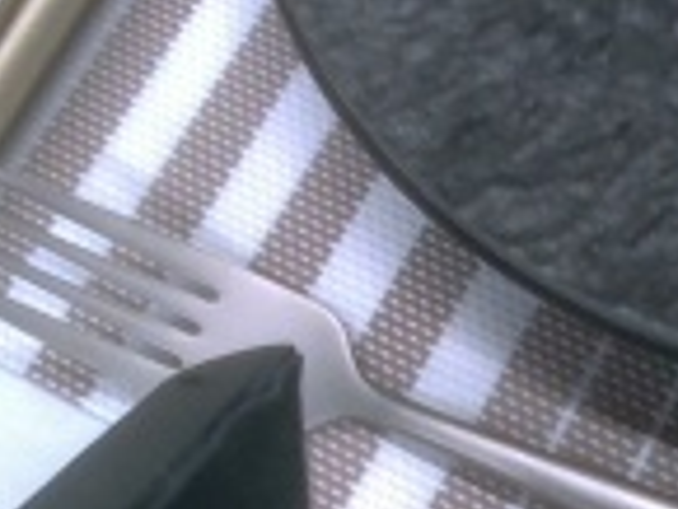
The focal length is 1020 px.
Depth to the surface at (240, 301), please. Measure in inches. 6.6 inches.
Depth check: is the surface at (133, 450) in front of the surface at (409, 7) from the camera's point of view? Yep.
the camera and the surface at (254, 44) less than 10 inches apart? Yep.
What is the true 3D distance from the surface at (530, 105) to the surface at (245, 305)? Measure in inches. 2.2 inches.
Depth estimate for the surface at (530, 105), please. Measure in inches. 5.8 inches.
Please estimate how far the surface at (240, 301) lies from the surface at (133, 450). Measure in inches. 3.5 inches.
